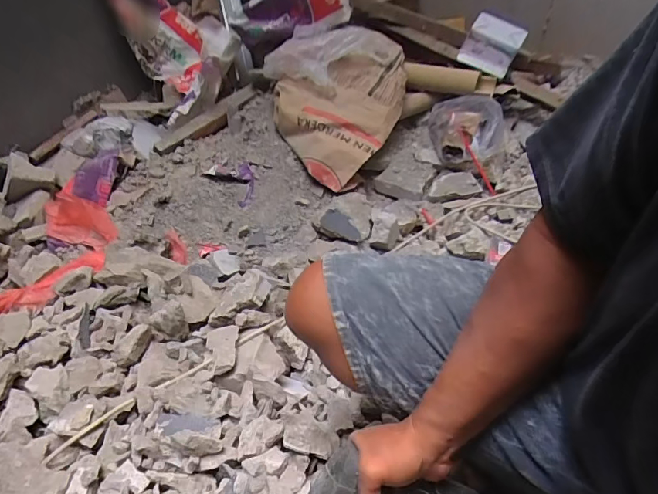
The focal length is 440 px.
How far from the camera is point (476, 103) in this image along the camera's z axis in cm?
117.1

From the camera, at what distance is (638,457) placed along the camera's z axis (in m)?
0.27

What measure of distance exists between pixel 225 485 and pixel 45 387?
39.0cm

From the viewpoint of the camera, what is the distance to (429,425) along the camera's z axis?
0.43m

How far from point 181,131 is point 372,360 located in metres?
1.10

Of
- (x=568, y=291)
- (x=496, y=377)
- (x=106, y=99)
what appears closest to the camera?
(x=568, y=291)

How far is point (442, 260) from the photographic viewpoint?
504mm

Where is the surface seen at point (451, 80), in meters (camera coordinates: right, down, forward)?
(0.382, -0.520, 1.377)

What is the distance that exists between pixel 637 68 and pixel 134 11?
5.513 ft

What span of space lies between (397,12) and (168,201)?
125.9 centimetres

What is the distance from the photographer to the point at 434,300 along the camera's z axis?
0.46 m

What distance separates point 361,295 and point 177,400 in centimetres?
40.4

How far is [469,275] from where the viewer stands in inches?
18.90

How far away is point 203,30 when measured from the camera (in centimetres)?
155.4

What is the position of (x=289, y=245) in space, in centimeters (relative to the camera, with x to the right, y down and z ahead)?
(-9.3, -0.5, 103.6)

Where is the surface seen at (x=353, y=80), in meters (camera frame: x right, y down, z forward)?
(0.068, -0.467, 1.237)

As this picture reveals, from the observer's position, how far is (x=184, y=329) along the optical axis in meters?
0.86

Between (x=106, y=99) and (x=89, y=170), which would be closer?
(x=89, y=170)

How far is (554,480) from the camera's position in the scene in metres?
0.41

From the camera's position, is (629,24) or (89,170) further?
(629,24)

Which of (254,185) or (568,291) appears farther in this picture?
(254,185)

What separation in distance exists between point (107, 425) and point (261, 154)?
0.76 metres

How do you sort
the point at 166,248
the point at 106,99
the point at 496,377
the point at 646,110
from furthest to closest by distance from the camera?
1. the point at 106,99
2. the point at 166,248
3. the point at 496,377
4. the point at 646,110
